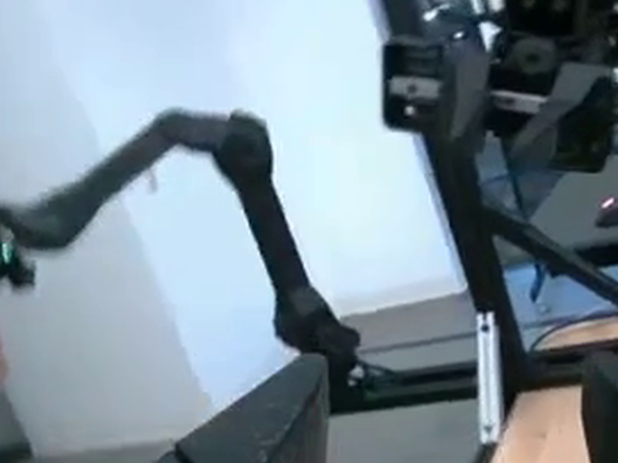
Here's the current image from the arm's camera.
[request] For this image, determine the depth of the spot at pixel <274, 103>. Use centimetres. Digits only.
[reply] 376
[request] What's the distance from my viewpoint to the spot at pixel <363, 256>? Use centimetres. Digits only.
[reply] 386
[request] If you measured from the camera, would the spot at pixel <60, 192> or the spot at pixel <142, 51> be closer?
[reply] spot at pixel <60, 192>
